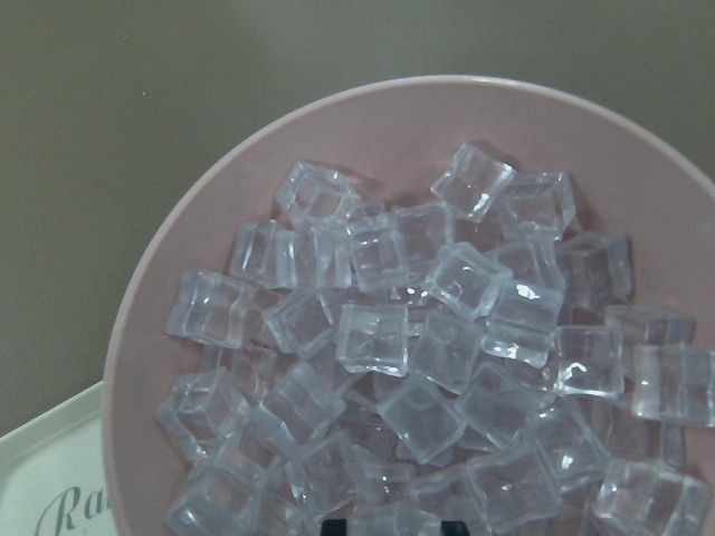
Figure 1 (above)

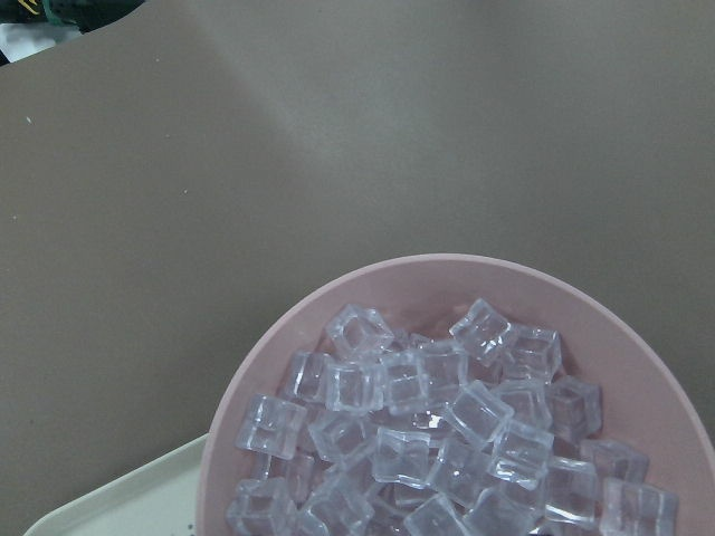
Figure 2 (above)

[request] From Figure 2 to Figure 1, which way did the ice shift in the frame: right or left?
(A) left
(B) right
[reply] B
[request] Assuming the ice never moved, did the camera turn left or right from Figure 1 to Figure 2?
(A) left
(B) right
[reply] B
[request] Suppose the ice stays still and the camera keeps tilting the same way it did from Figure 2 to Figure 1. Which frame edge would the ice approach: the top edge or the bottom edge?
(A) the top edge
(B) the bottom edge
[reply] A
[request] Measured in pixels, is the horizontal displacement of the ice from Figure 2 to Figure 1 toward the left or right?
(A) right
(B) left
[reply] A
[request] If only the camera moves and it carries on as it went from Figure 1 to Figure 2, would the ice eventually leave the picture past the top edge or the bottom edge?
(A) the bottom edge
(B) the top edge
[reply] A
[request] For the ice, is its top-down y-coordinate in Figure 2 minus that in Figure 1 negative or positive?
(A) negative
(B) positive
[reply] B
